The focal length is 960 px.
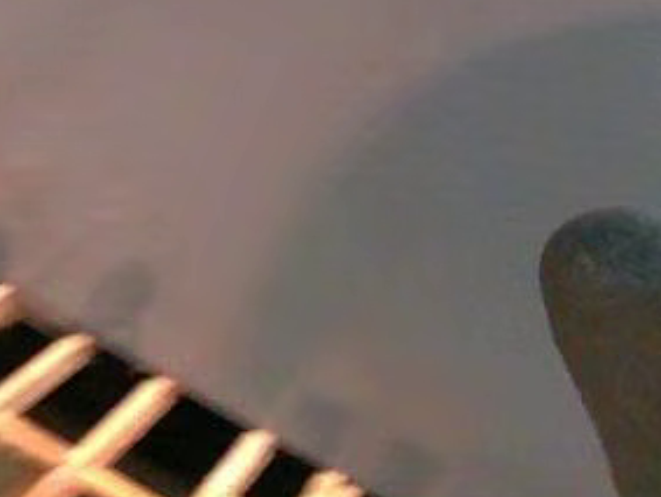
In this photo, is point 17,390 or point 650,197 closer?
point 650,197

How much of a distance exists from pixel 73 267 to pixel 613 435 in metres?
0.291

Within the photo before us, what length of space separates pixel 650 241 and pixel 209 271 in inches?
9.82

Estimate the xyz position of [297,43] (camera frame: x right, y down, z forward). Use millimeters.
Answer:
(-10, -60, 281)

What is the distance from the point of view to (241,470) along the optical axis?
0.343 metres

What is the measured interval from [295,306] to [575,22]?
129mm

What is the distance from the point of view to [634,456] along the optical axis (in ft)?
0.296

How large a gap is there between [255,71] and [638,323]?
215mm

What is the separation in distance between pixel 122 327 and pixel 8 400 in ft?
0.164

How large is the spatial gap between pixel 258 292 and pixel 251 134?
58mm

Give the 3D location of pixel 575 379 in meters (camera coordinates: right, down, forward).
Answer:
(0.024, 0.013, 0.101)

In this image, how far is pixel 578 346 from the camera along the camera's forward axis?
0.328 feet

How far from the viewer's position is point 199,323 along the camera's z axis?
343 mm

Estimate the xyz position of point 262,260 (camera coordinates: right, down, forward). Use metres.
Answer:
(-0.023, 0.004, 0.320)

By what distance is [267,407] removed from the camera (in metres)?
0.347

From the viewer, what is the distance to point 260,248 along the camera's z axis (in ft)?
1.042

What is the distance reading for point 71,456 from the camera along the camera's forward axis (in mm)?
331

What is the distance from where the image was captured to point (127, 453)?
0.355 metres

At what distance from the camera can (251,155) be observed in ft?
0.995
